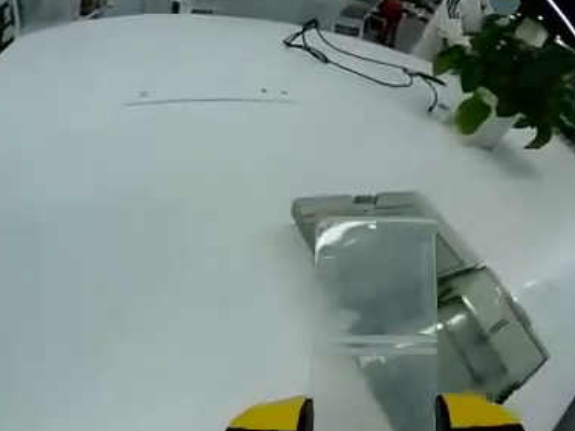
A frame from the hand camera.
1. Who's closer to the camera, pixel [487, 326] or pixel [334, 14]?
pixel [487, 326]
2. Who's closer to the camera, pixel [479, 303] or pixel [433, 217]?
pixel [479, 303]
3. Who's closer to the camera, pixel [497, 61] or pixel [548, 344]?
pixel [548, 344]
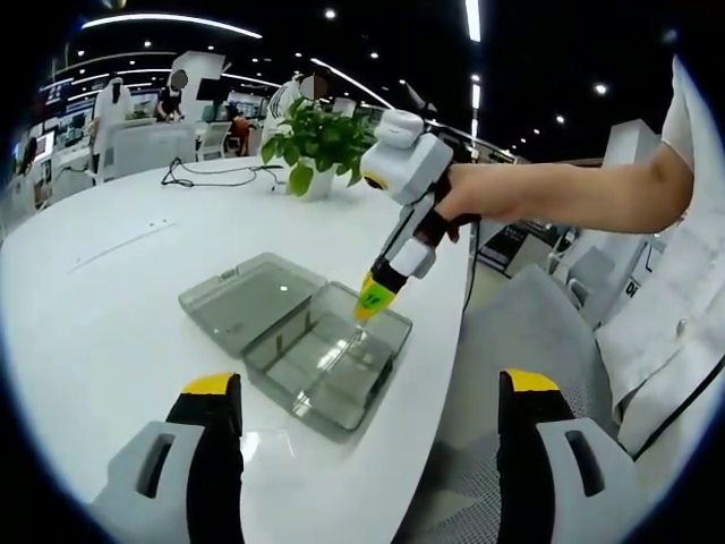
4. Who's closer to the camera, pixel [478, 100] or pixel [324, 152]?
pixel [324, 152]
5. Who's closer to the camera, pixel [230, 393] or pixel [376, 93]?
pixel [230, 393]
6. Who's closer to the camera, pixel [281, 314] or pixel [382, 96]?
pixel [281, 314]
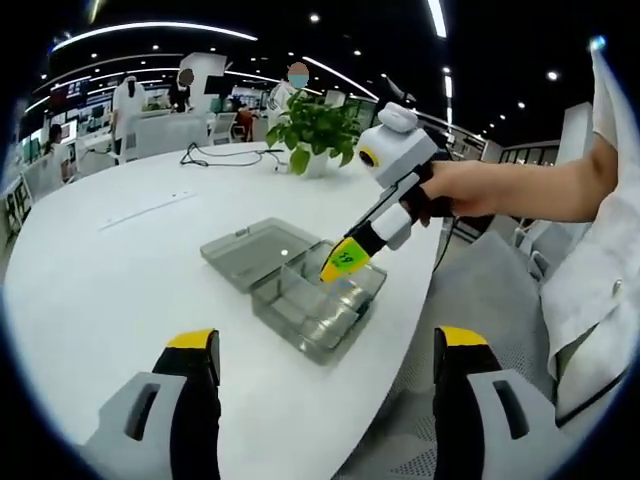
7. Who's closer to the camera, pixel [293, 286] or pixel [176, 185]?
pixel [293, 286]
